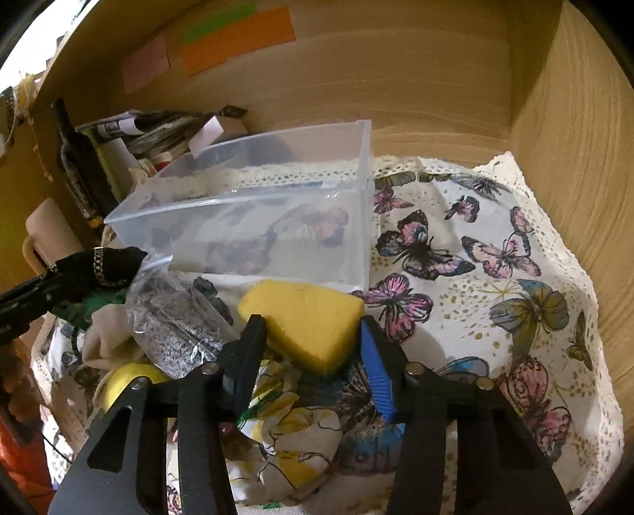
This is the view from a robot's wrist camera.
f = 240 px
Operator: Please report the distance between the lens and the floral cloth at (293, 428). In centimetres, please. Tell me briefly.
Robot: Looks like 8.3 cm.
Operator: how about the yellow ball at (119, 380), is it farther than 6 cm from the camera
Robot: Yes
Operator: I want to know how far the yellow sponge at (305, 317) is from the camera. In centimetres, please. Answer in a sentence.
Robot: The camera is 11.6 cm from the yellow sponge at (305, 317).
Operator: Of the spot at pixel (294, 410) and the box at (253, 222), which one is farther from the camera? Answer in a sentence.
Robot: The box at (253, 222) lies farther out.
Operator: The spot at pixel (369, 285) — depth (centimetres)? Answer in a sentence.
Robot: It's 16.3 cm away.
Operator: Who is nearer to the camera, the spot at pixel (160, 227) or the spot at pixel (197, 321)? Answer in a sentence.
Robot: The spot at pixel (197, 321) is nearer the lens.
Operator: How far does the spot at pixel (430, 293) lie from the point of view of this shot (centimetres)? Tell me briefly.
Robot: Around 14.5 cm.
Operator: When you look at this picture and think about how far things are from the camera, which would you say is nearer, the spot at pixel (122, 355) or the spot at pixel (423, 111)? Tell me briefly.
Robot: The spot at pixel (122, 355), I think.
